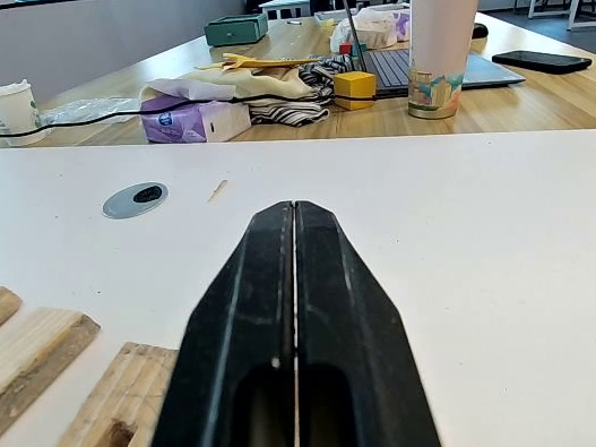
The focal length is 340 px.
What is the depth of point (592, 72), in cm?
54.0
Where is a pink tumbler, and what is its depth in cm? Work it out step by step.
Location: (442, 36)
Endpoints: (411, 28), (471, 41)
Size in the image = √((471 − 411)² + (41 − 28)²) = 61 px
Actual size ≈ 6.9 cm
Depth = focal length × actual size / size in the image = 340 × 6.9 / 61 = 38.5 cm
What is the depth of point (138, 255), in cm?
26.3
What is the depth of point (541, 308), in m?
0.19
